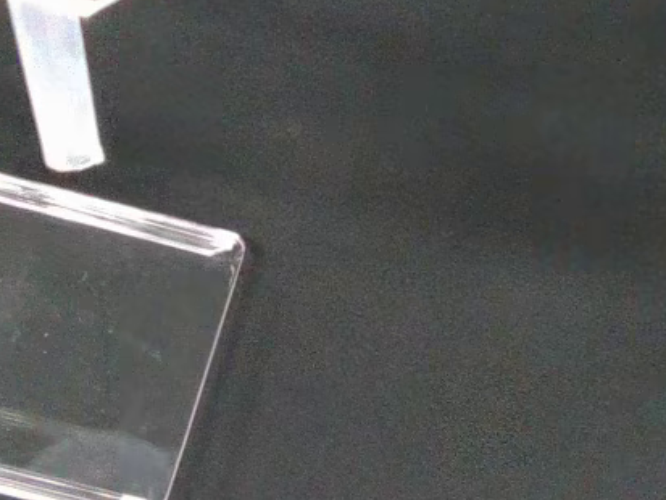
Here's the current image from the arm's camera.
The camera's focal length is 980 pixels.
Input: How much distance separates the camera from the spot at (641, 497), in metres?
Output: 0.299 metres.
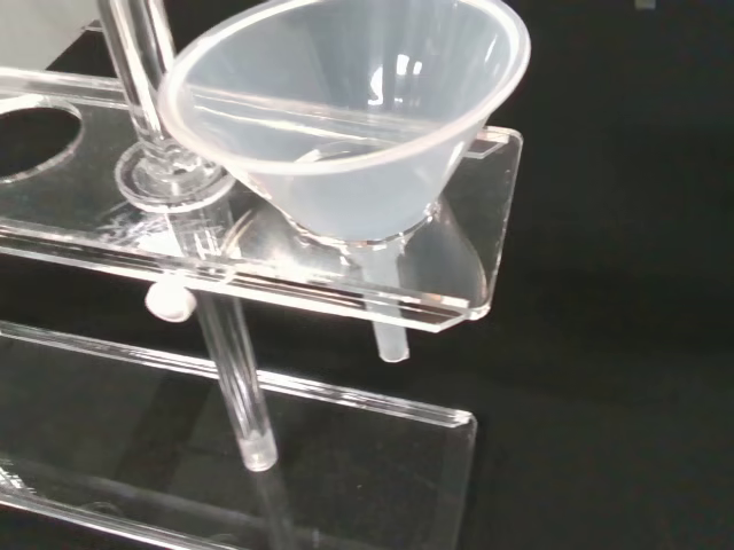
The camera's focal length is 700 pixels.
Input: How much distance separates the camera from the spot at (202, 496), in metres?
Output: 0.334 metres.
